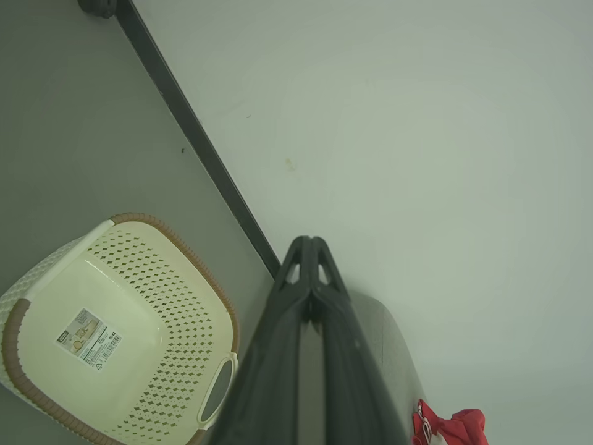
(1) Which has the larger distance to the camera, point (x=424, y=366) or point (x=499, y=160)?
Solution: point (x=424, y=366)
